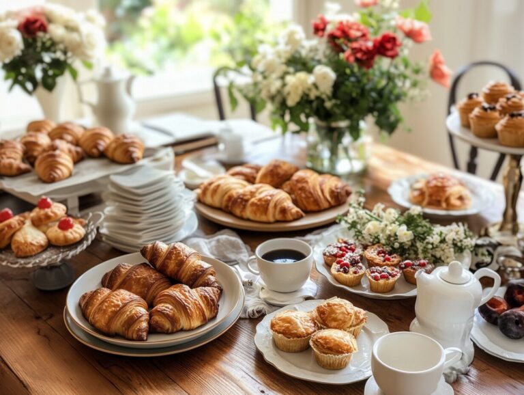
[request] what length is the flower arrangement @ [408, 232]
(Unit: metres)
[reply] about 0.24 m
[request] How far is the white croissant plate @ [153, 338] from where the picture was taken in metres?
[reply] about 1.50 m
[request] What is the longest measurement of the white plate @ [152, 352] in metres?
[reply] about 0.25 m
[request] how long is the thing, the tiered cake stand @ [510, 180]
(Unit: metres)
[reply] about 0.28 m
